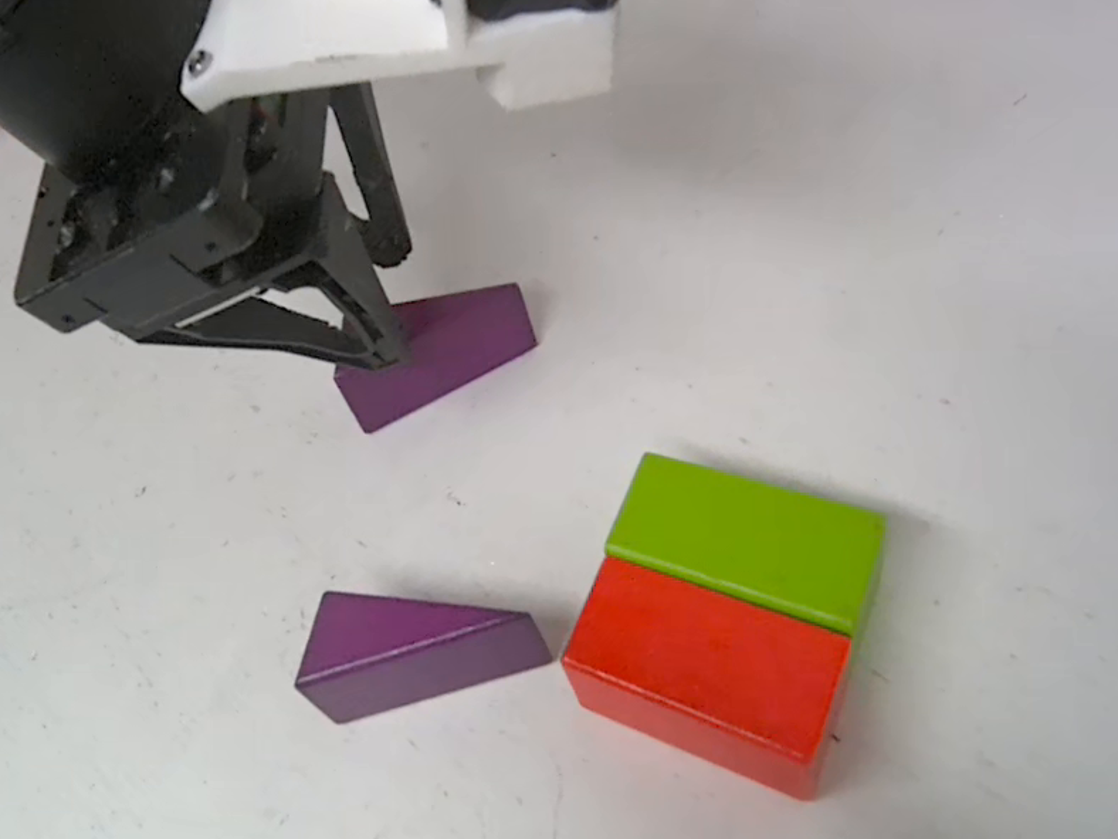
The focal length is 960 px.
Prompt: What's the camera depth reading for the green block located at (782, 548) (inches)?
Response: Approx. 8.9 inches

Prompt: How long is the green block located at (782, 548) please (inches)?
Response: Approx. 2.4 inches

Prompt: 3 inches: is the green block located at (782, 548) wider than that?
Response: No

